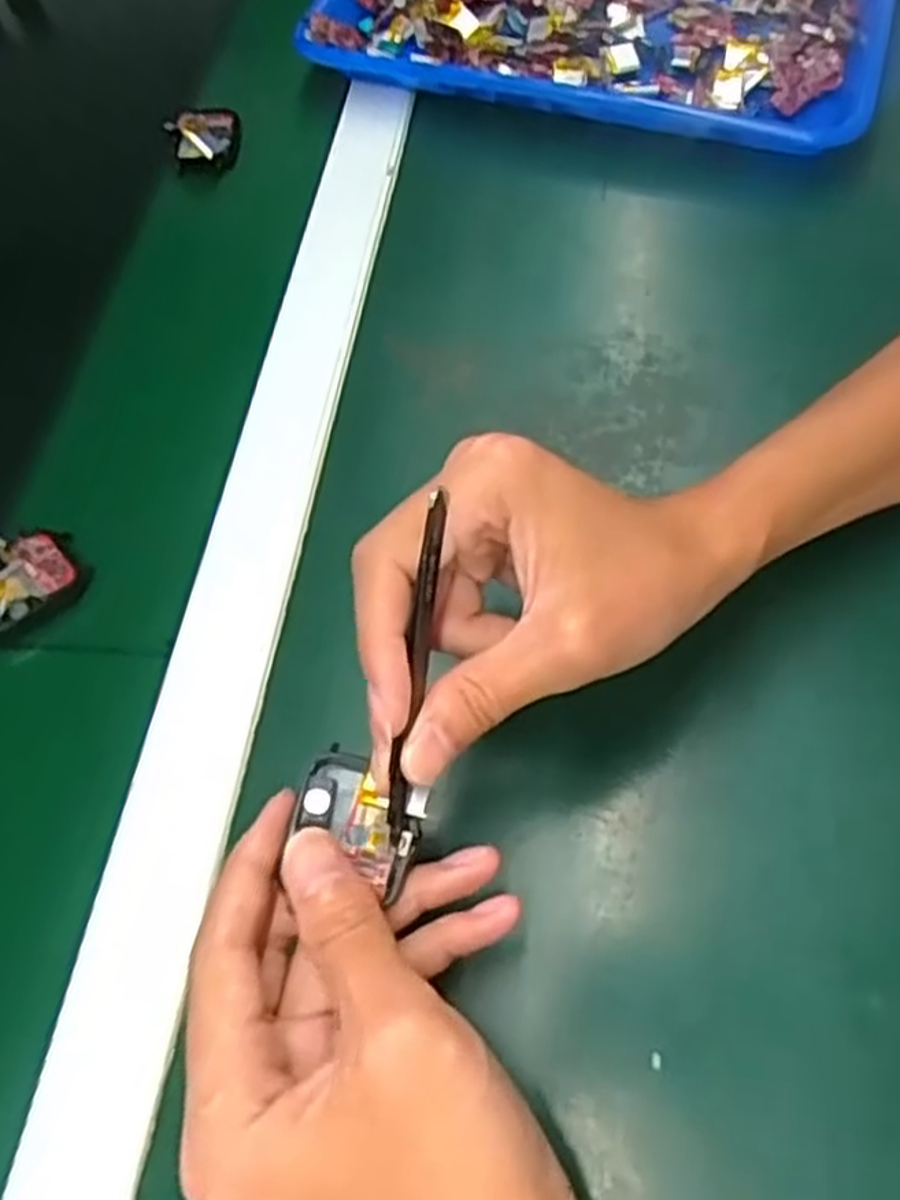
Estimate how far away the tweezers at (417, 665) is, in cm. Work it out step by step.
Edge pixels: (442, 488), (392, 835)
Real size across the view ≈ 10.2 cm
Size in the image = √((442 - 392)² + (835 - 488)²) = 351 px
Focal length ≈ 940 px
Depth = focal length × real size / size in the image = 940 × 10.2 / 351 = 27.3 cm
